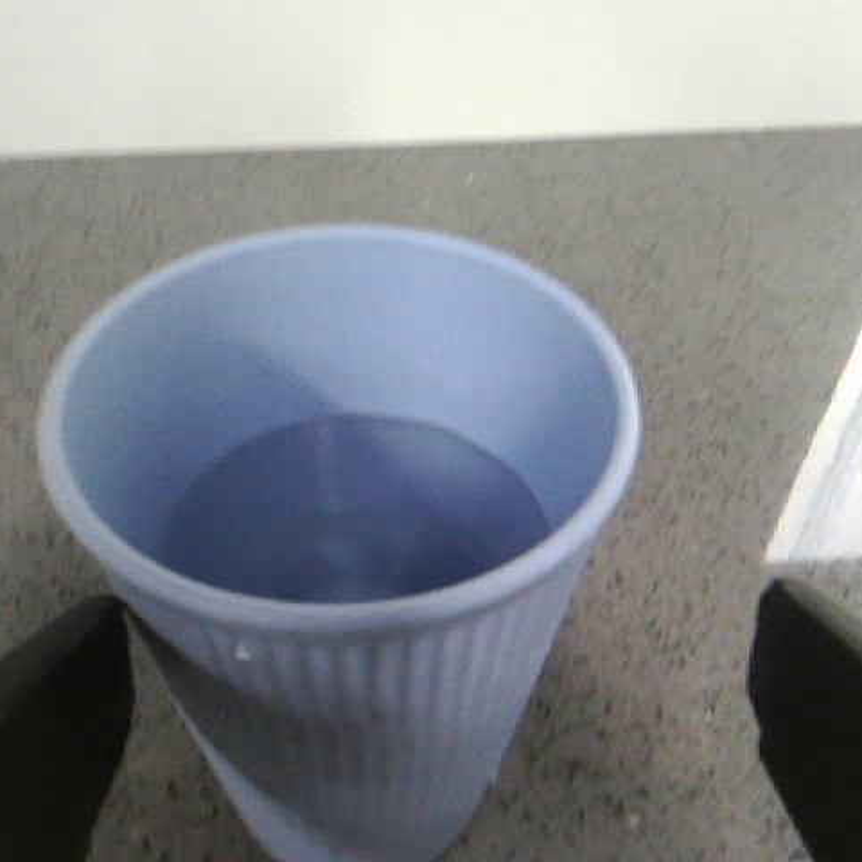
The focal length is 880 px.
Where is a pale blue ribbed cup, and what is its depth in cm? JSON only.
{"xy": [347, 541], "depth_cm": 16.4}
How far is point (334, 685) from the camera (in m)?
0.107
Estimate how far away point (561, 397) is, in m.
0.139
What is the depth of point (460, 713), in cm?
12.4
